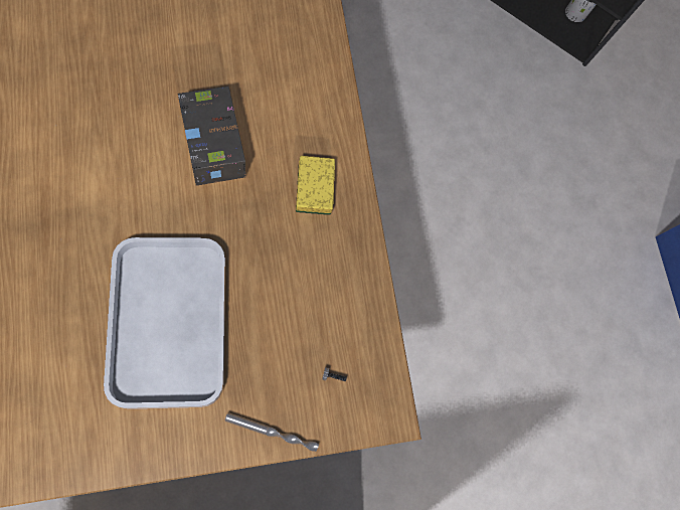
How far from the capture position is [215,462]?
34.31 inches

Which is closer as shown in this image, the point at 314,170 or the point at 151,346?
the point at 151,346

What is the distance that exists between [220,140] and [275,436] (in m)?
0.439

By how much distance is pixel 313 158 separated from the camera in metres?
0.995

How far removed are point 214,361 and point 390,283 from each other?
29.2 cm

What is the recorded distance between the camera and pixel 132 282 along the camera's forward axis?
36.40 inches

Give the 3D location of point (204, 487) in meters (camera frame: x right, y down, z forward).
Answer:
(-0.345, 0.592, 1.598)

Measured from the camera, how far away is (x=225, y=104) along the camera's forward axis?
0.964 metres

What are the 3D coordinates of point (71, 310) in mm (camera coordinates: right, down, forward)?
(-386, 80, 904)

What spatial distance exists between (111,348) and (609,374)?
1.475 meters

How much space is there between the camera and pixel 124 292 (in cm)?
91.9

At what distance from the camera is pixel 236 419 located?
879 millimetres

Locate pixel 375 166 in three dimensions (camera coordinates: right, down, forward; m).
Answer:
(0.108, -0.269, 1.925)

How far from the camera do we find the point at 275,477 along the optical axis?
5.342ft

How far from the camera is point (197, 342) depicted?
0.912 metres

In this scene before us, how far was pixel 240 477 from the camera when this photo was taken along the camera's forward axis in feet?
5.304

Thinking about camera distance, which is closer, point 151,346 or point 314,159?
point 151,346

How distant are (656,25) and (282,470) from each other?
1.937m

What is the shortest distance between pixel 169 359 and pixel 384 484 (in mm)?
958

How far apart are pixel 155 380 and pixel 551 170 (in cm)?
151.7
